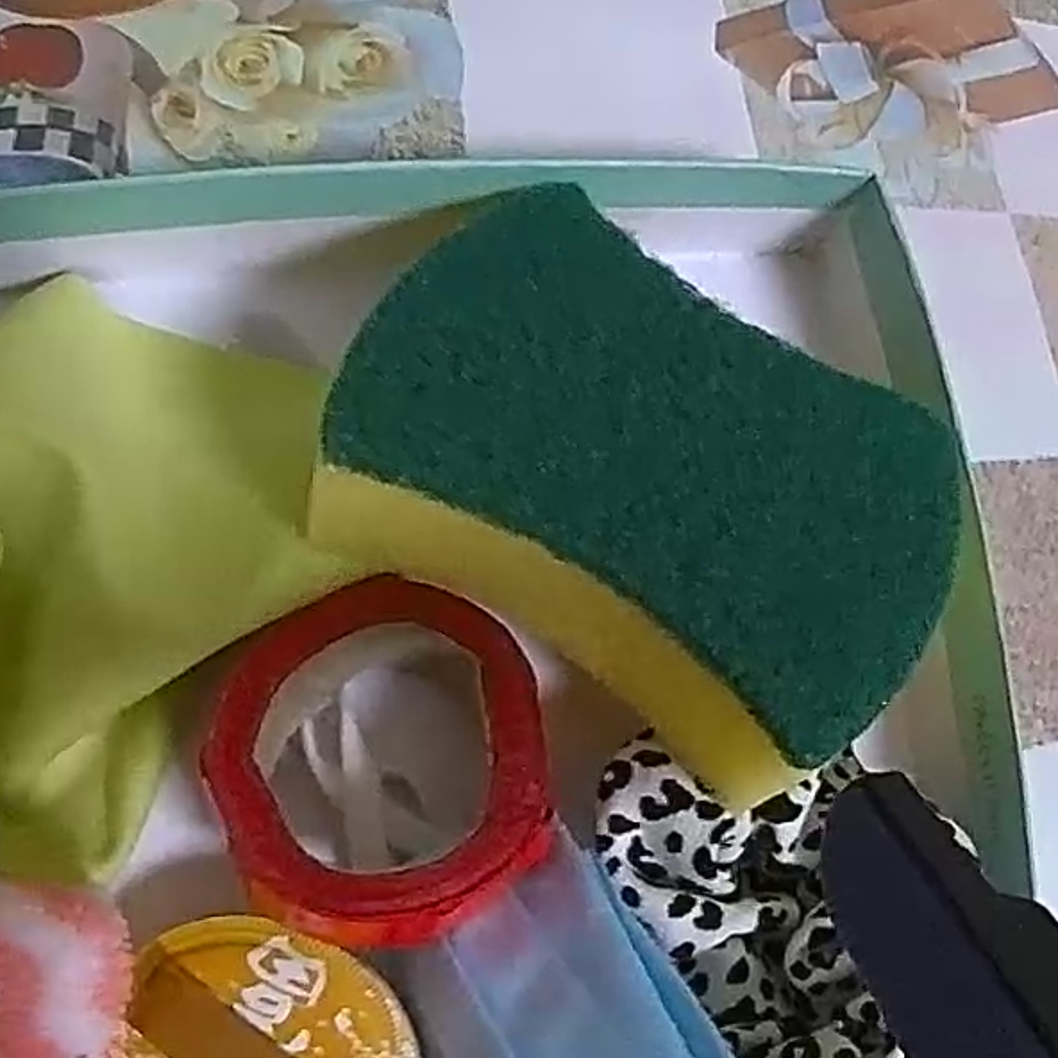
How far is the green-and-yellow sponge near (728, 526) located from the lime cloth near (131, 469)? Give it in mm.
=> Straight line: 93 millimetres.
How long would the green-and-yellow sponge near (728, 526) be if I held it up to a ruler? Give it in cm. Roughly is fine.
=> 10 centimetres, roughly.
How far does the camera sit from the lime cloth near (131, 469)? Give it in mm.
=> Looks like 173 millimetres.
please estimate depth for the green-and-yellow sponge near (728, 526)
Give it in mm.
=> That's 152 millimetres.
